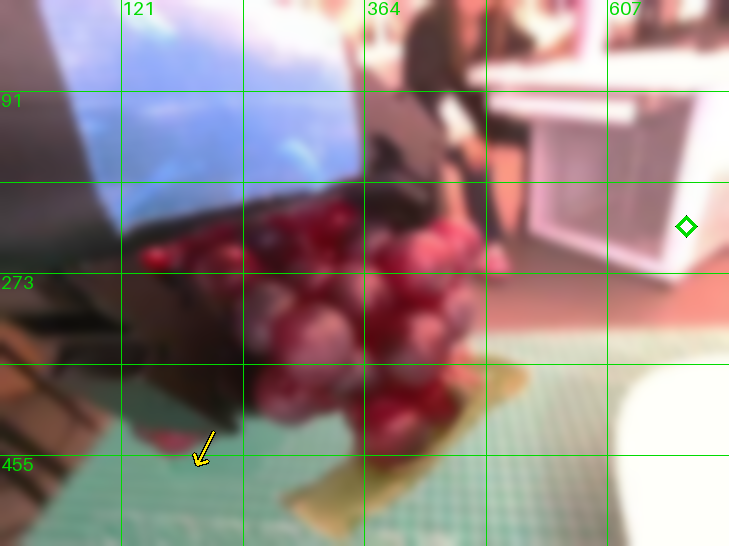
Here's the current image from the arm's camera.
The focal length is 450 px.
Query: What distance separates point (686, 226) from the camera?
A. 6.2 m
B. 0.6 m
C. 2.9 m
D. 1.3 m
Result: D.
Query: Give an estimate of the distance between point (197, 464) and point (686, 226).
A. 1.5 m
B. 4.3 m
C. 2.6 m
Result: A.
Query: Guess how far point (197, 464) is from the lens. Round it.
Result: 0.3 m
